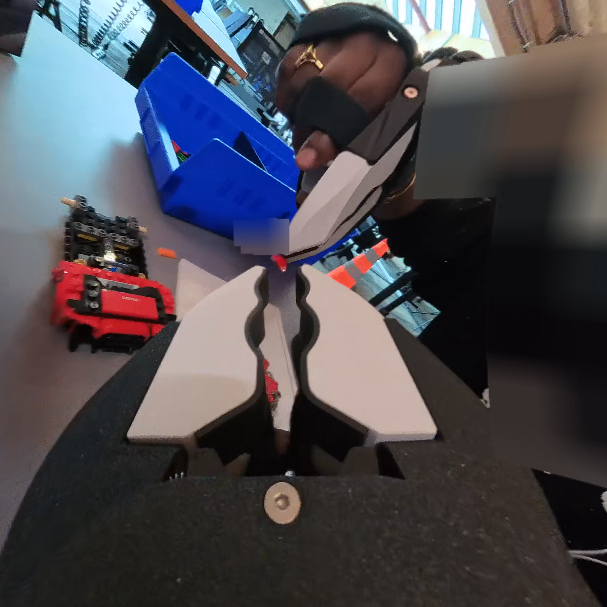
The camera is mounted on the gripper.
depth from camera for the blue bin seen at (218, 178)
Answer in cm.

30.3 centimetres

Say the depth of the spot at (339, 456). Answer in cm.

7.4 centimetres

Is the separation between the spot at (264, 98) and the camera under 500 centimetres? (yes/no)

yes

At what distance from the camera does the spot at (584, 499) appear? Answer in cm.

26.8 centimetres

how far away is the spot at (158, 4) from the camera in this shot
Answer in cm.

116.1 centimetres

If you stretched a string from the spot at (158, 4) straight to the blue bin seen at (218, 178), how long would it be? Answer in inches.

58.5 inches

